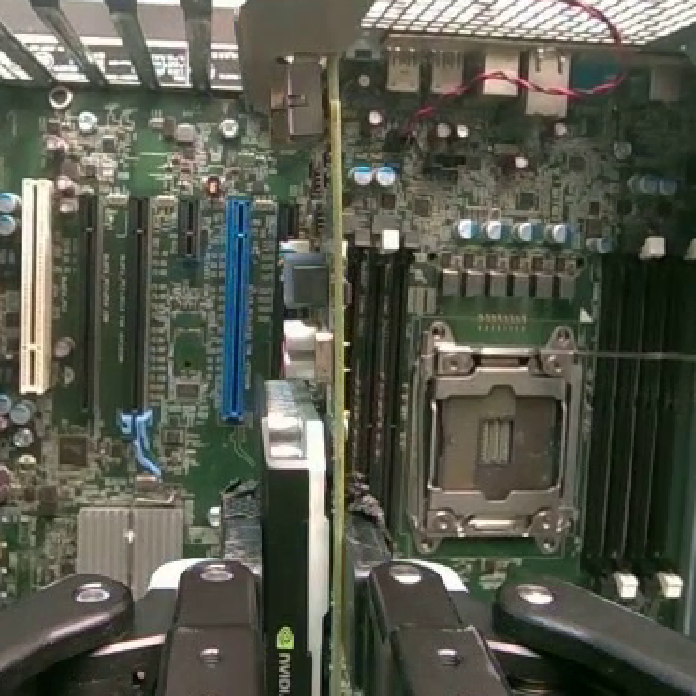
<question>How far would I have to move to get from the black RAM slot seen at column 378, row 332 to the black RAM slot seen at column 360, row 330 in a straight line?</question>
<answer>~0.8 cm</answer>
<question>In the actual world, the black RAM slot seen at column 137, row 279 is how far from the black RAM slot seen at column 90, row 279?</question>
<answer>~1.9 cm</answer>
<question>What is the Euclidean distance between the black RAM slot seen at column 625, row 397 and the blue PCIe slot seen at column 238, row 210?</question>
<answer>~18.9 cm</answer>
